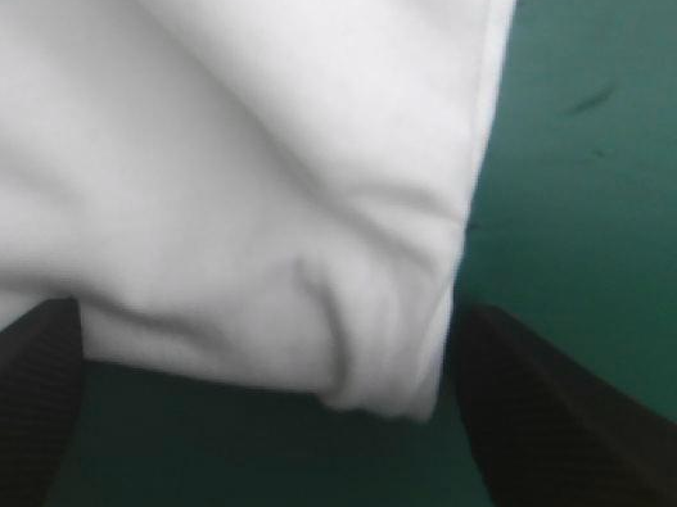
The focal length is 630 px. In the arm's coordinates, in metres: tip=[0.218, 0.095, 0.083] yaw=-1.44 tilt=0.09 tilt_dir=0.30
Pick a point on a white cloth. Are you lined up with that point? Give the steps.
White cloth: pixel (202, 120)
Spot straight below the gripper: (272, 332)
Gap right in the image ≈ -0.013 m
Gap up in the image ≈ 0.043 m
Image right, in the arm's axes = (cos(yaw), sin(yaw)) = (cos(-1.44), sin(-1.44)) = (0.130, -0.991)
Image up, in the arm's axes = (-sin(yaw), cos(yaw)) = (0.991, 0.130)
Move = gap right * image right + gap up * image up = -0.013 * (0.130, -0.991) + 0.043 * (0.991, 0.130) = (0.041, 0.018) m
Target = tip + move = (0.218, 0.095) + (0.041, 0.018) = (0.259, 0.113) m
Length of the move = sqrt(0.041^2 + 0.018^2) = 0.045 m
Lined up (within 0.02 m)? 0.045 >= 0.02, so no
